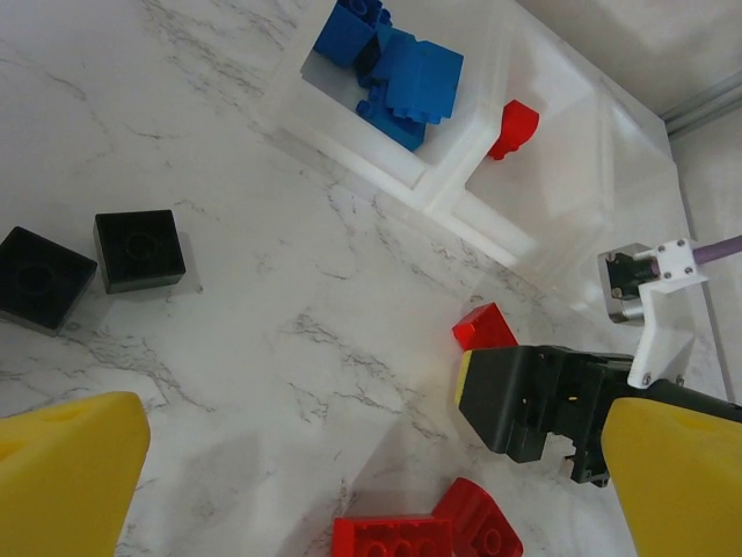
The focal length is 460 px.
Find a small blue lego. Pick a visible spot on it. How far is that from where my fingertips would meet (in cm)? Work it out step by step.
Where the fingertips would meet: at (374, 418), depth ≈ 9.5 cm
Small blue lego: at (408, 132), depth ≈ 30.3 cm
Forward = object depth − fingertip depth = 30.3 − 9.5 = 20.8 cm
Right of the fingertips ≈ 2.5 cm
Down from the fingertips ≈ -12.6 cm
Distance = √(forward² + right² + down²) = √(20.8² + 2.5² + (-12.6)²) = 24.4 cm
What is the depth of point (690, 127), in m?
0.703
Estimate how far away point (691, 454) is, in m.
0.070
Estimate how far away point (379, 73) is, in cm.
30.5
